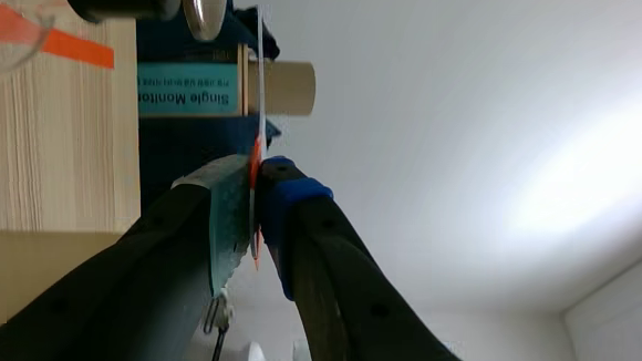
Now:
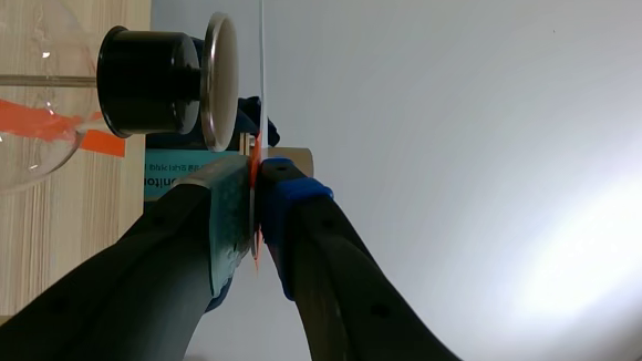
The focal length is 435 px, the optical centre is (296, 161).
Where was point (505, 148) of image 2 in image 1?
[513, 66]
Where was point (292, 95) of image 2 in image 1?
[292, 8]
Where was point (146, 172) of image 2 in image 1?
[140, 87]
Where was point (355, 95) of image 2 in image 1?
[359, 7]
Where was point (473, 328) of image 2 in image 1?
[467, 244]
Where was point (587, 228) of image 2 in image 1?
[589, 148]
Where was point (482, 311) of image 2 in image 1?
[477, 228]
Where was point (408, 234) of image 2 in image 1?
[409, 153]
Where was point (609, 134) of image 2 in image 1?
[624, 50]
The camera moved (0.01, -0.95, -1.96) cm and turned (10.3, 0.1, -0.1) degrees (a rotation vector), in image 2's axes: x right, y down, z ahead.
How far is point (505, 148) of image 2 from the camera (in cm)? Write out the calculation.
In image 1: (513, 66)
Lens distortion: small
With the camera's turn undone = (513, 66) rotated by (-10.3, -0.1, 0.1) degrees = (507, 146)
Disparity in x = 507 - 505 = 2 px, too small to triangulate
Depth ≈ 119.5 cm
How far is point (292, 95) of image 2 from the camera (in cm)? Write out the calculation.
In image 1: (292, 8)
Lens distortion: small
With the camera's turn undone = (292, 8) rotated by (-10.3, -0.1, 0.1) degrees = (292, 91)
Disparity in y = 91 - 95 = -4 px, too small to triangulate
Depth ≈ 111.0 cm
